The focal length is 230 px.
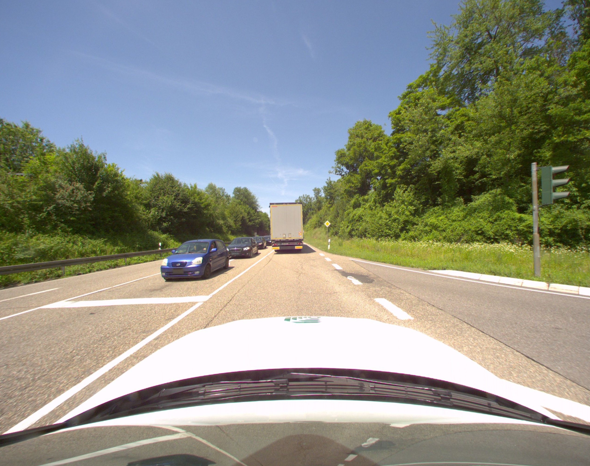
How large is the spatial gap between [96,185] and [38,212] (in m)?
3.85

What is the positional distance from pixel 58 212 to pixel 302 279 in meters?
18.0

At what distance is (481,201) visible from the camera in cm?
1910

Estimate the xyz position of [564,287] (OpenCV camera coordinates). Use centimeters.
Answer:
(713, 143, 580)

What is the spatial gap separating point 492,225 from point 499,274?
11071mm

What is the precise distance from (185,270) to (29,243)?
11.1 meters

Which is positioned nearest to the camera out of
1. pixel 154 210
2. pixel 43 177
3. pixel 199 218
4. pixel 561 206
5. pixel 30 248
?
pixel 30 248

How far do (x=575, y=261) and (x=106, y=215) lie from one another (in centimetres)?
2717

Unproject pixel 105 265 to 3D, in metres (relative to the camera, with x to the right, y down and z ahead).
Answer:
(-11.48, 1.97, 13.98)

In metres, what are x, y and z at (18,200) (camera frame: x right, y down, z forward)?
(-16.63, -1.94, 13.90)

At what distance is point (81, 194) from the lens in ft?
51.4

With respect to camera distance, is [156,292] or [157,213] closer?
[156,292]

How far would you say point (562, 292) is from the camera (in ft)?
18.7

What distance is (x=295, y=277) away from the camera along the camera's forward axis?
8071mm

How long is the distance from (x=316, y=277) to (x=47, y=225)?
17995mm

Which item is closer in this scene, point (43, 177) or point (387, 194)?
point (43, 177)

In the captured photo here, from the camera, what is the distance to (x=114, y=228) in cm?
1872

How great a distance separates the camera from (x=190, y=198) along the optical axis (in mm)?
29130

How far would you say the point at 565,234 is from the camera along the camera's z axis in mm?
12989

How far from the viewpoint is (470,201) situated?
21770 millimetres

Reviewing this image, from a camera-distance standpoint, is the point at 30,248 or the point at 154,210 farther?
the point at 154,210

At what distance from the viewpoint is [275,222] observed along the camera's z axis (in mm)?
17143

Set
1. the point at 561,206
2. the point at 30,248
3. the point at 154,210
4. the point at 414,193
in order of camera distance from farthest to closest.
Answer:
the point at 154,210 > the point at 414,193 > the point at 561,206 > the point at 30,248
